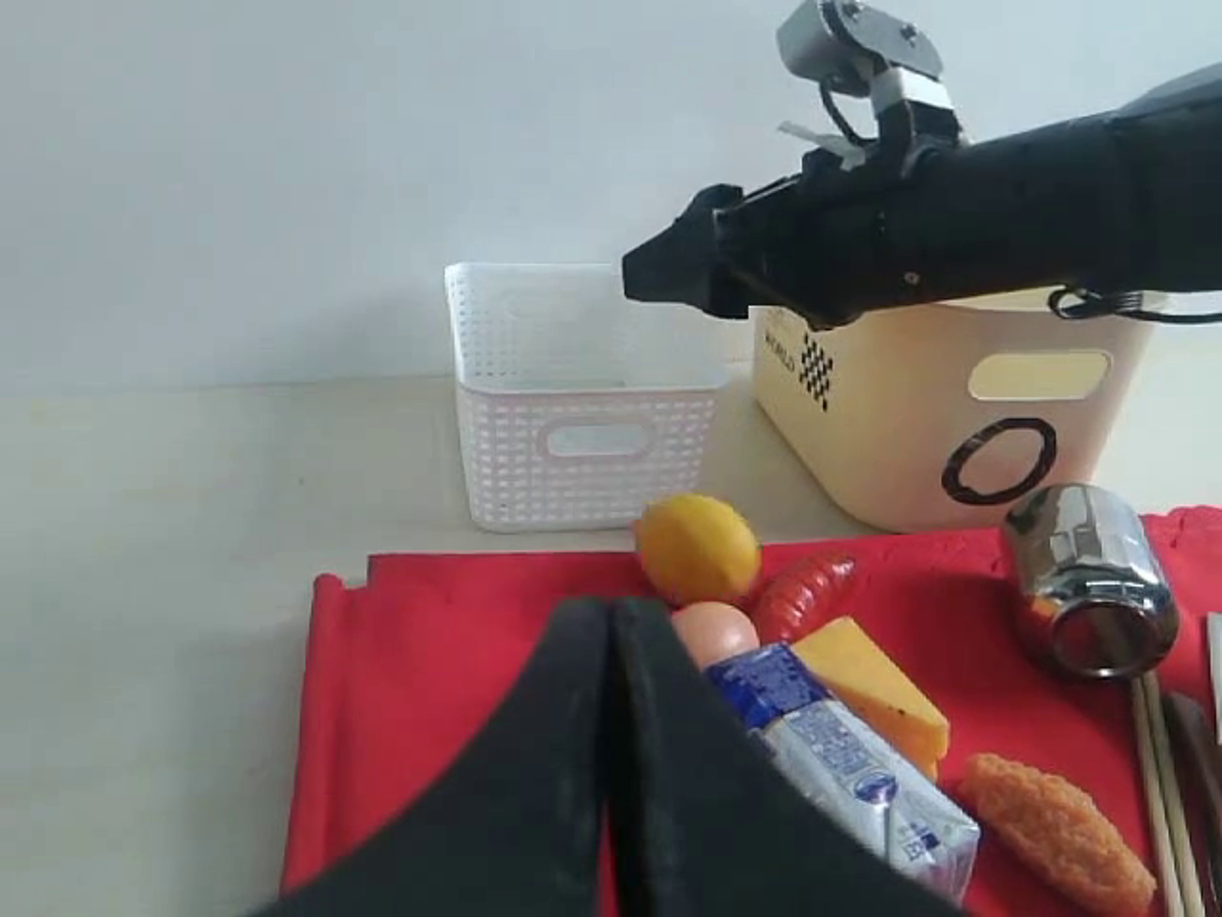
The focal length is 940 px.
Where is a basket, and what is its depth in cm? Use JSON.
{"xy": [613, 425], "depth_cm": 48.9}
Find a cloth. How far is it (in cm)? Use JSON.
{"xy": [417, 650], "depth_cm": 41.1}
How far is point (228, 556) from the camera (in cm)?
48.2
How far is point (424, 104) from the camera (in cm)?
60.5
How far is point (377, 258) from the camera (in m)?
0.642
